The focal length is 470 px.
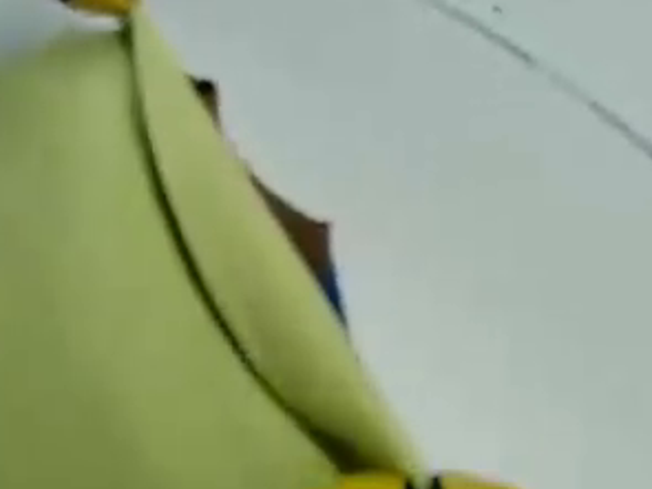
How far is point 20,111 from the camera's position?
0.728ft

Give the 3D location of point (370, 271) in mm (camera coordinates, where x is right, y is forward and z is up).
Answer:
(16, 168, -10)

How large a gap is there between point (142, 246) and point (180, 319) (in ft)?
0.12

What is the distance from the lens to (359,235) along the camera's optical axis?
0.18 metres

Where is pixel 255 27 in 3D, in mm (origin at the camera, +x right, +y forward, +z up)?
(-50, 274, 137)

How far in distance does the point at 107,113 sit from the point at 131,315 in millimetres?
117

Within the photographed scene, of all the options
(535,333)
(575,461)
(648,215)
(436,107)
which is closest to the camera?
(575,461)

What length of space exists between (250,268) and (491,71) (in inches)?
7.10

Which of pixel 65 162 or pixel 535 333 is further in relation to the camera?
pixel 65 162

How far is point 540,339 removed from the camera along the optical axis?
14.8 centimetres

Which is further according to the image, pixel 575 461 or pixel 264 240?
pixel 264 240

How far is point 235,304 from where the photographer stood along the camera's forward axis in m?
0.16

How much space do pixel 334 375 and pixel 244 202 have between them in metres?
0.07

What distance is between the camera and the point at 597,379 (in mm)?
138

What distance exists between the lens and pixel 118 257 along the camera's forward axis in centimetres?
17.2

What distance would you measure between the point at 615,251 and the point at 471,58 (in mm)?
144

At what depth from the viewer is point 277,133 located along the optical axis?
212mm

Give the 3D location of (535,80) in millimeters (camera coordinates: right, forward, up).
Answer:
(118, 239, 97)

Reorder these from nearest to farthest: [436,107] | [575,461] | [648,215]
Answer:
[575,461]
[648,215]
[436,107]

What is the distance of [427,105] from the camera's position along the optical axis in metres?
0.22

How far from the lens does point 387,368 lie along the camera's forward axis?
144mm

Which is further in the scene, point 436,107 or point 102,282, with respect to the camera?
point 436,107

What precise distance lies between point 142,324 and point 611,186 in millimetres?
210
